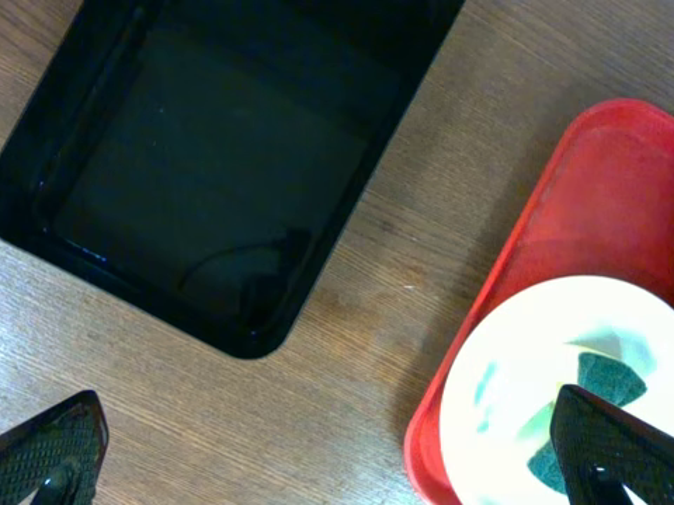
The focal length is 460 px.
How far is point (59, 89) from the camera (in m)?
0.260
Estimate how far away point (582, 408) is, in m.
0.085
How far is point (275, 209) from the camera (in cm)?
29.8
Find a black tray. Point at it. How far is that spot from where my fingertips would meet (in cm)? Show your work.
Where the fingertips would meet: pixel (326, 414), depth ≈ 9.5 cm
Black tray: pixel (205, 167), depth ≈ 29.4 cm
Forward = object depth - fingertip depth = 29.4 - 9.5 = 19.9 cm
Right of the fingertips ≈ -8.0 cm
Down from the fingertips ≈ -8.9 cm
Distance = sqrt(forward^2 + right^2 + down^2) = sqrt(19.9^2 + (-8.0)^2 + (-8.9)^2) = 23.2 cm
